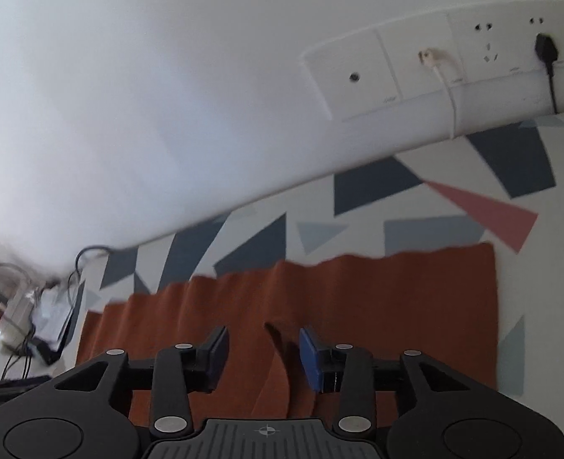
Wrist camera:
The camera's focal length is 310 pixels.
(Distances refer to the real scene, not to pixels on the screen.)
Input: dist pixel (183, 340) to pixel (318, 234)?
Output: About 18.8 cm.
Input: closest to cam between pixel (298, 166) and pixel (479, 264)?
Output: Pixel (479, 264).
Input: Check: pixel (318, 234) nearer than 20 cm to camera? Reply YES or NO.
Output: NO.
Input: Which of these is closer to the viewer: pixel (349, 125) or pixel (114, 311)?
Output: Pixel (349, 125).
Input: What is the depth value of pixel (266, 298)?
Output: About 30.6 cm.
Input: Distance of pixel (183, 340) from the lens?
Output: About 31.8 cm.
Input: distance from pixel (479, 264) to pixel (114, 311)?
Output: About 48.0 cm.
